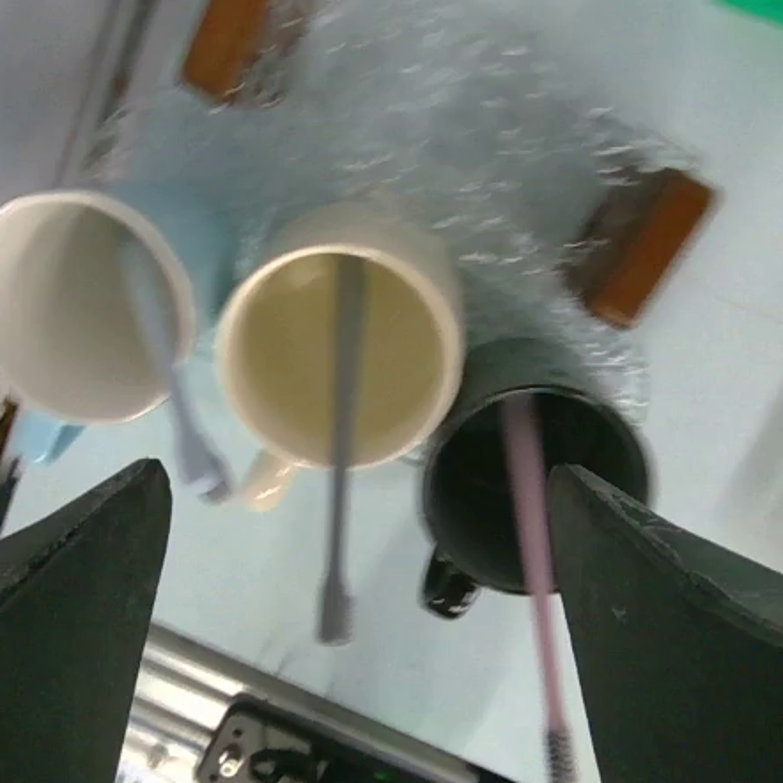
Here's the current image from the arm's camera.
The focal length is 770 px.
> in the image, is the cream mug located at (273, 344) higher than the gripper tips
Yes.
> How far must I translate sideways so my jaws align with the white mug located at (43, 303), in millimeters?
Approximately 124 millimeters to the left.
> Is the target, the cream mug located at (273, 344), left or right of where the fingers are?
Left.
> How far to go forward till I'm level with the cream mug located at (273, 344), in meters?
Roughly 0.136 meters ahead of the tips.
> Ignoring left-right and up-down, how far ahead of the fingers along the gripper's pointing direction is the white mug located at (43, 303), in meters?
The white mug located at (43, 303): 0.134 meters.
